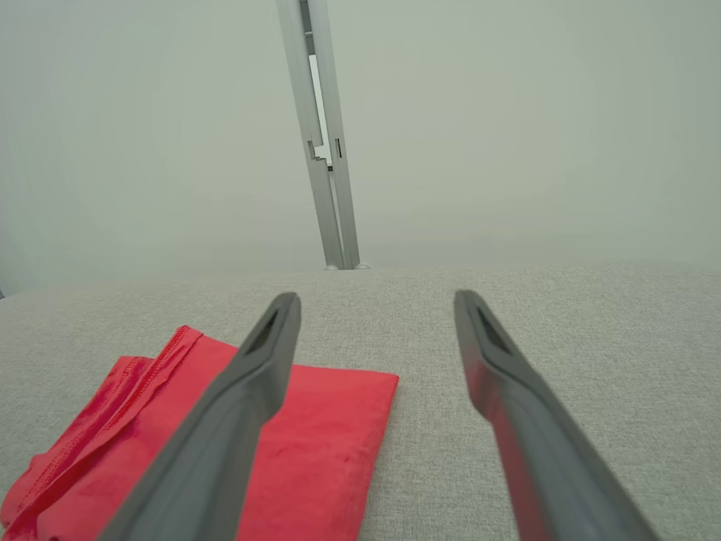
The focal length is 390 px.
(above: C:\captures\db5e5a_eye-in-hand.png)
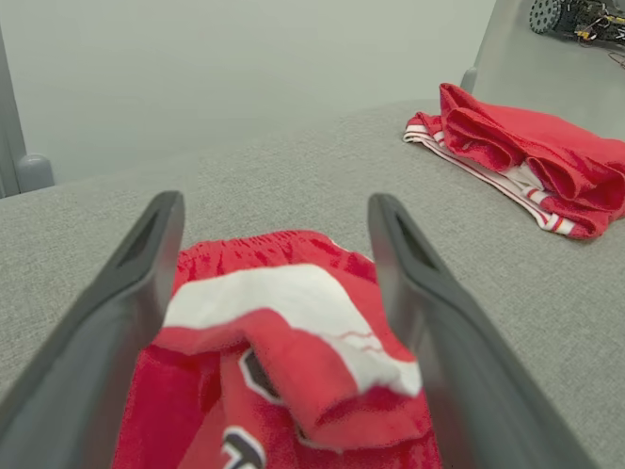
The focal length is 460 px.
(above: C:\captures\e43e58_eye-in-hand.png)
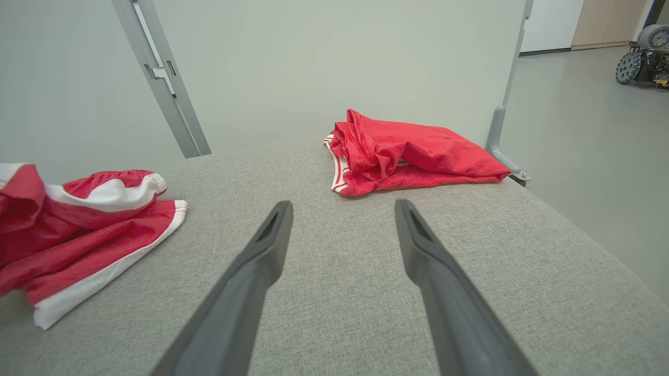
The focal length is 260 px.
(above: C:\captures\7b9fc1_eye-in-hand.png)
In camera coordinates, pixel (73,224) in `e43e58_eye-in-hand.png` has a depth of 28.5 centimeters.
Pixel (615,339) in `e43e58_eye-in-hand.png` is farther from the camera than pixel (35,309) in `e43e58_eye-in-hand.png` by 6.3 centimeters.
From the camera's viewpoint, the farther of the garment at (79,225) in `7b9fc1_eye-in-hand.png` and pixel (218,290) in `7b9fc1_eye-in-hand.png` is the garment at (79,225) in `7b9fc1_eye-in-hand.png`.
